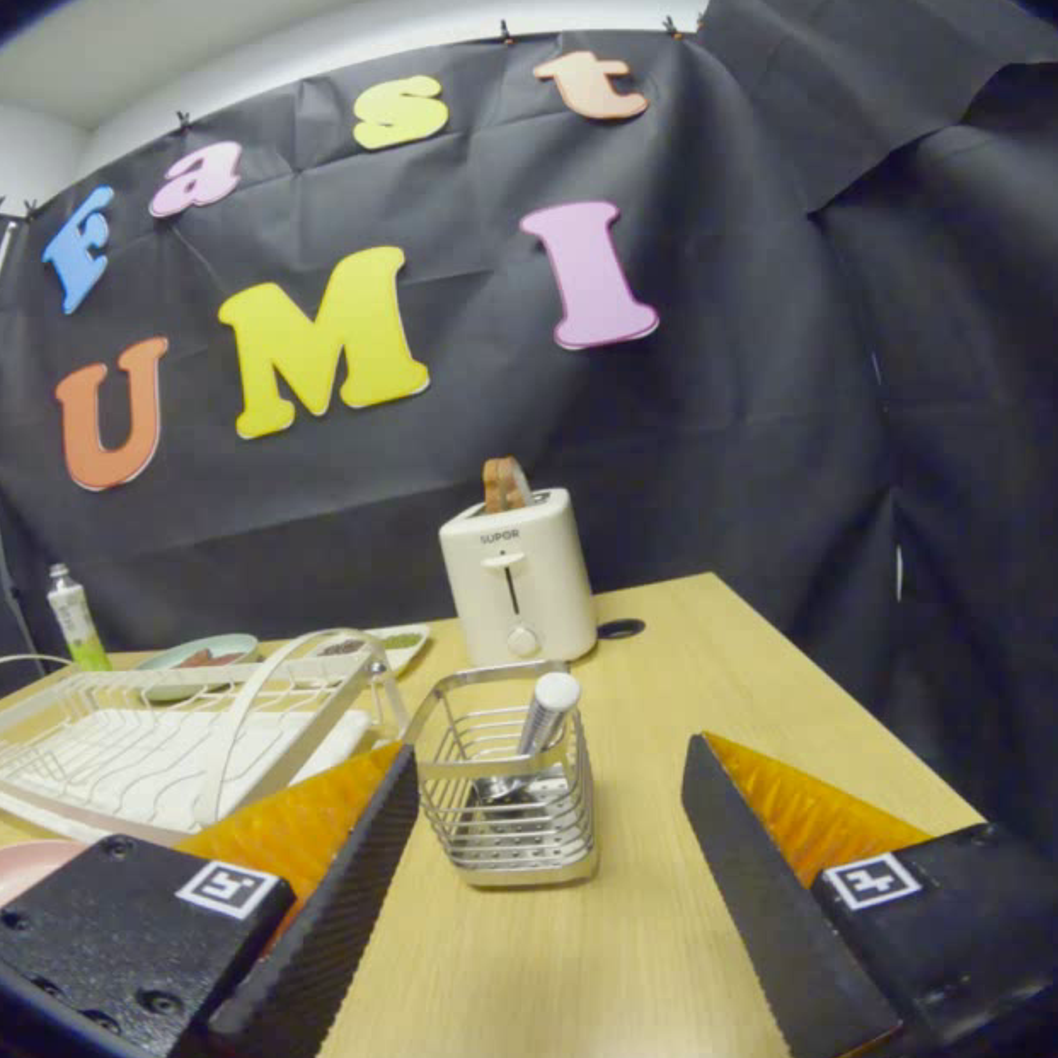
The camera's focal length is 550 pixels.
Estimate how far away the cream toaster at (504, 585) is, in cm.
49.7
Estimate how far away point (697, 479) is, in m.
0.800
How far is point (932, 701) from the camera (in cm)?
71.5
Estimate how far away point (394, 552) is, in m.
0.811
